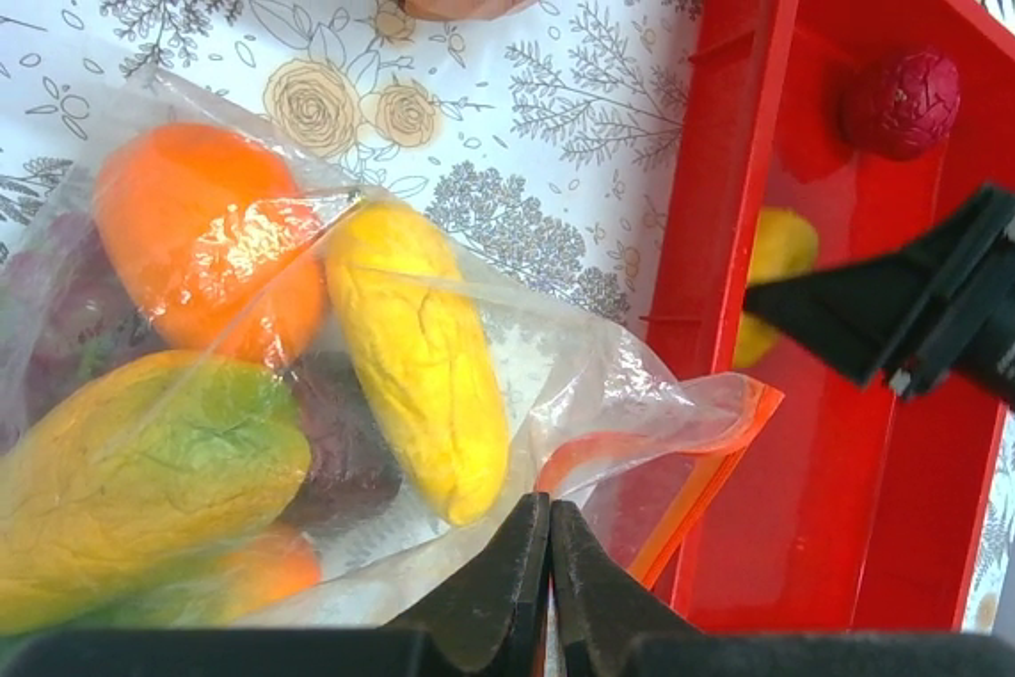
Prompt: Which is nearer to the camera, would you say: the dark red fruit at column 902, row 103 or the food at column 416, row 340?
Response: the food

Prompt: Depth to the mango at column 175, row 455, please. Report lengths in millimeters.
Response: 193 millimeters

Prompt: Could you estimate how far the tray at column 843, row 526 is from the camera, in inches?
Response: 20.7 inches

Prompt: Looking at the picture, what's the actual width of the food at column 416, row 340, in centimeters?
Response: 4.6 centimeters

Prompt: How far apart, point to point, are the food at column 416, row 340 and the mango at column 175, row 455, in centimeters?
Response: 8.3 centimeters

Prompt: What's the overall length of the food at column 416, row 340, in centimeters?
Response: 11.5 centimeters

